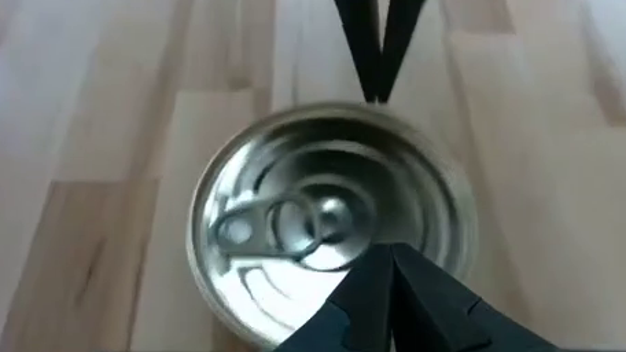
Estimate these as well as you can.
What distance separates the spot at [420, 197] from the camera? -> 136 mm
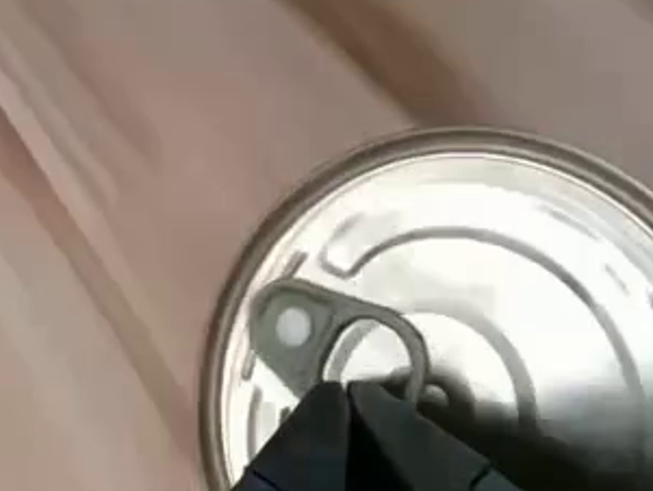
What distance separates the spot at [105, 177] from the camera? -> 204 mm
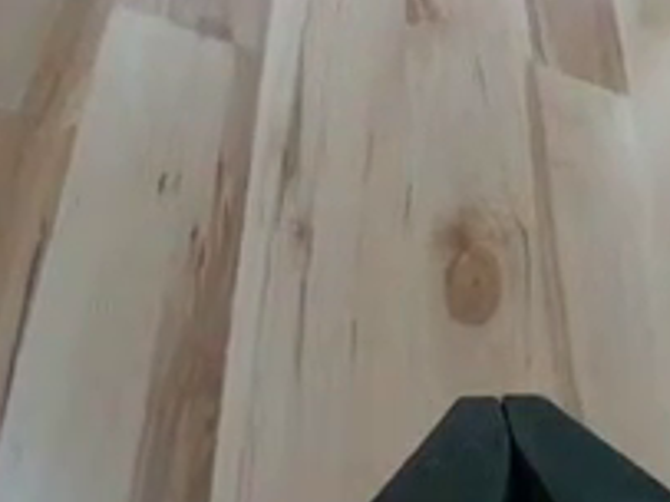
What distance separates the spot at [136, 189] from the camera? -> 267 mm
